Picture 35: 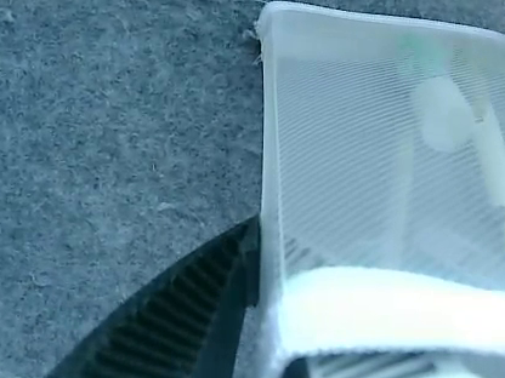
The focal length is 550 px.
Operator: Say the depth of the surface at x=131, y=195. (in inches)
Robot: The depth of the surface at x=131, y=195 is 11.2 inches.
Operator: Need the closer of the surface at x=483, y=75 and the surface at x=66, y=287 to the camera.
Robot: Of the surface at x=483, y=75 and the surface at x=66, y=287, nearest the camera position is the surface at x=483, y=75.
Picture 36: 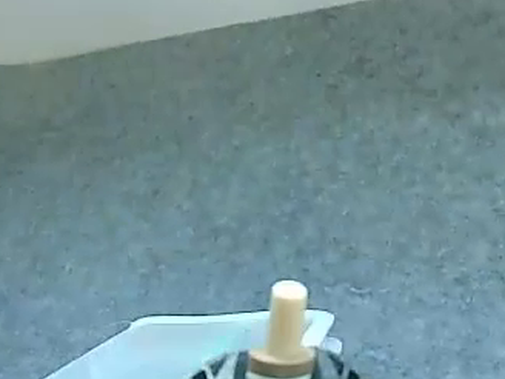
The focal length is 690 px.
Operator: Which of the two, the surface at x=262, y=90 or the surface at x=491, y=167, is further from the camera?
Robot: Measured from the camera, the farther of the surface at x=262, y=90 and the surface at x=491, y=167 is the surface at x=262, y=90.
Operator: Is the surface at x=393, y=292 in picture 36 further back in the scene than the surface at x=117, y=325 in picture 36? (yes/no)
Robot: No.
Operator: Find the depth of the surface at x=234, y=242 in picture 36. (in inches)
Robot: Looking through the camera, the surface at x=234, y=242 in picture 36 is about 18.1 inches away.
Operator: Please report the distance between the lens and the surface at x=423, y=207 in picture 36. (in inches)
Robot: The camera sees the surface at x=423, y=207 in picture 36 at a depth of 16.0 inches.
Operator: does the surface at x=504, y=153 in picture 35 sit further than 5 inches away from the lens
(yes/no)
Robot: Yes.
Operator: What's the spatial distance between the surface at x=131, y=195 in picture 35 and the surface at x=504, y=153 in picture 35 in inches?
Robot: The actual distance between the surface at x=131, y=195 in picture 35 and the surface at x=504, y=153 in picture 35 is close to 7.0 inches.
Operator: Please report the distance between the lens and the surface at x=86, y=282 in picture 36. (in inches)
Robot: The depth of the surface at x=86, y=282 in picture 36 is 20.0 inches.
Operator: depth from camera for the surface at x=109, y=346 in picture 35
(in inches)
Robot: The camera sees the surface at x=109, y=346 in picture 35 at a depth of 3.6 inches.
